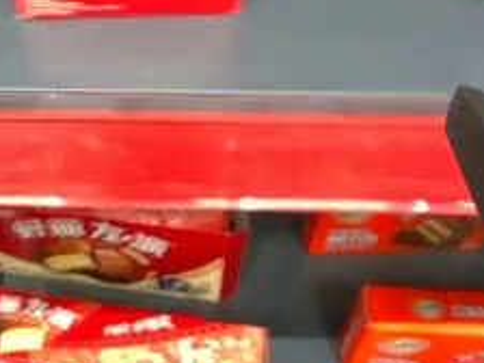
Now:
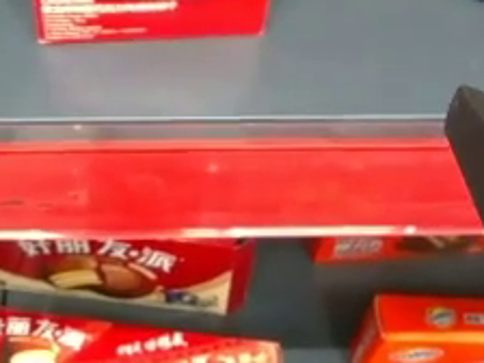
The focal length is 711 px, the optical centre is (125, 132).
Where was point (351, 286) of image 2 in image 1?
[343, 277]
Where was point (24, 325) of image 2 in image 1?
[15, 303]
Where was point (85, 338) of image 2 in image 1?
[74, 317]
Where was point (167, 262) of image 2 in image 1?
[160, 248]
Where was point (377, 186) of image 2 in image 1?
[341, 162]
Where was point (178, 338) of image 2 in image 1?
[165, 320]
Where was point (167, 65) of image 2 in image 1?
[142, 42]
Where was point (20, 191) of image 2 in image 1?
out of view
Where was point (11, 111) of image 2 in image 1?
out of view
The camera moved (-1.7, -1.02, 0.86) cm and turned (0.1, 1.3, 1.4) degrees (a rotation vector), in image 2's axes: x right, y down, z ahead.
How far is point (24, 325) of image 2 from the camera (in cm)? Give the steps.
Same point in image 1: (15, 303)
Lens distortion: small
Without the rotation = (15, 303) rotated by (-0.1, -1.3, -1.4) degrees = (3, 308)
Shift in x = 3 - 24 = -21 px
Pixels from centre = 3 - 125 = -122 px
Depth = (focal length · move right - pixels from centre · move ahead) / shift = (711 · (-1.7) - (-122) · 0.86) / (-21) = (-1208.7 - (-104.92)) / (-21) = -1103.78 / (-21) = 52.6 cm
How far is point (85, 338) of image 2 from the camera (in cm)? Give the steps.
Same point in image 1: (74, 317)
Lens distortion: small
Without the rotation = (74, 317) rotated by (-0.1, -1.3, -1.4) degrees = (62, 320)
Shift in x = 62 - 85 = -23 px
Pixels from centre = 62 - 125 = -63 px
Depth = (focal length · move right - pixels from centre · move ahead) / shift = (711 · (-1.7) - (-63) · 0.86) / (-23) = (-1208.7 - (-54.18)) / (-23) = -1154.52 / (-23) = 50.2 cm
